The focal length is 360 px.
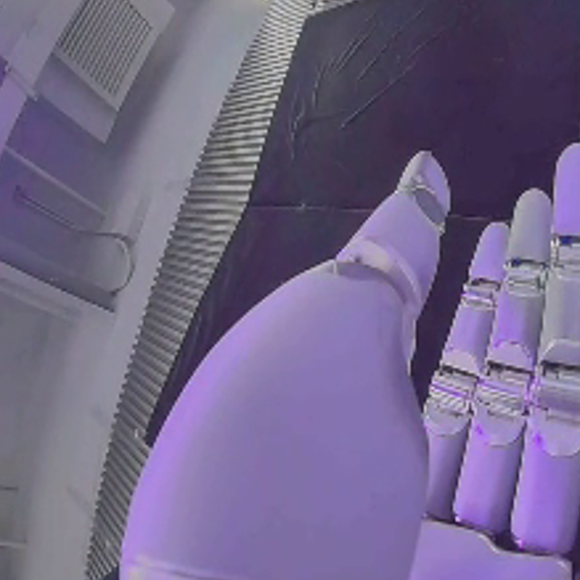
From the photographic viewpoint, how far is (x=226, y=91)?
5.714 ft

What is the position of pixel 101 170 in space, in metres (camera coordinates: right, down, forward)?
(-1.201, -0.591, 2.120)

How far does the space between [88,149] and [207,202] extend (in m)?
1.121

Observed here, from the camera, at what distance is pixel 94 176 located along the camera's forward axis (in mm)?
2096

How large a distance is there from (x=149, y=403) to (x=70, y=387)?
0.737 meters

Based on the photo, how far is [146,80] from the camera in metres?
2.199

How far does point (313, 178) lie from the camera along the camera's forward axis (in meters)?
1.104

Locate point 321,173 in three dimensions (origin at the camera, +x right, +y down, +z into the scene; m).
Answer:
(0.092, -0.289, 1.087)

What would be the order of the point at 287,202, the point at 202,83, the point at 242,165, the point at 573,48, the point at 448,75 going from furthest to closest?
the point at 202,83 → the point at 242,165 → the point at 287,202 → the point at 448,75 → the point at 573,48

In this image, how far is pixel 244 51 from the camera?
1775mm

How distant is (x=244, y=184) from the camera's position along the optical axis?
138.0 cm

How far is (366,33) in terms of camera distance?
1.160 m

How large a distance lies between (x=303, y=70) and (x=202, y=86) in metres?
0.907

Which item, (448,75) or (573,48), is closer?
(573,48)

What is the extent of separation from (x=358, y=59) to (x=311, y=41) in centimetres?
32.1

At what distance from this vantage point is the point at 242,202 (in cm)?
135.4

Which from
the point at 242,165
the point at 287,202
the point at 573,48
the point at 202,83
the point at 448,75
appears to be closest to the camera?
the point at 573,48

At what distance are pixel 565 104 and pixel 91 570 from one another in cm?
229.8

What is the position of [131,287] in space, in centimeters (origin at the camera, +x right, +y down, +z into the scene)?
(-82.0, -1.7, 179.3)

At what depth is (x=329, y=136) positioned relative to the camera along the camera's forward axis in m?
1.112

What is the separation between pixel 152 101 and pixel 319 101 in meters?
1.466

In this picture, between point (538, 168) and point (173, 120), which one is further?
point (173, 120)

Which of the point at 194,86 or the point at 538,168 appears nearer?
the point at 538,168
